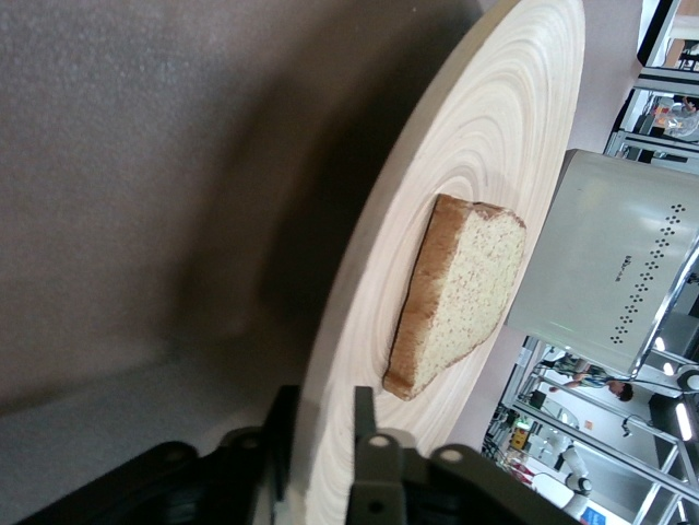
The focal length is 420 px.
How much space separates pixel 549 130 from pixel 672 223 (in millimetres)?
274

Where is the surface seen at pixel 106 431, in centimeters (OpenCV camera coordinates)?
(-6.9, 4.6, 11.8)

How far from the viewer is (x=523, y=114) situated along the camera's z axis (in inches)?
9.73

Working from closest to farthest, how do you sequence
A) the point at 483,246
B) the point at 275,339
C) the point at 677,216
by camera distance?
1. the point at 275,339
2. the point at 483,246
3. the point at 677,216

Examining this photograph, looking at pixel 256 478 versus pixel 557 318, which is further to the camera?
pixel 557 318

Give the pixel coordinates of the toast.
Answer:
[459,289]

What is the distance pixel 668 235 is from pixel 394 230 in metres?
0.474

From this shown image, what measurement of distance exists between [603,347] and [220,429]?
1.591ft

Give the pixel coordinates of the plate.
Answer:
(480, 121)

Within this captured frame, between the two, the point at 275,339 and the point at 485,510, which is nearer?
the point at 485,510

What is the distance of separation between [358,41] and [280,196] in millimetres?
61

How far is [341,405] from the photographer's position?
0.168 m

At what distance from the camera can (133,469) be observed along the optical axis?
0.106 metres

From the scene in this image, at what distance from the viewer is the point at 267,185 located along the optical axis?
0.135m

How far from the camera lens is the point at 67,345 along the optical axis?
9.9 cm

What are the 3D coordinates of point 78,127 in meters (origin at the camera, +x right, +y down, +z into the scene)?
(-0.056, -0.028, 0.085)

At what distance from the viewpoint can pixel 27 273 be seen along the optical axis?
8.7 cm

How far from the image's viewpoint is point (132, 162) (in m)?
0.097

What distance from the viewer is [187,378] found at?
0.137m
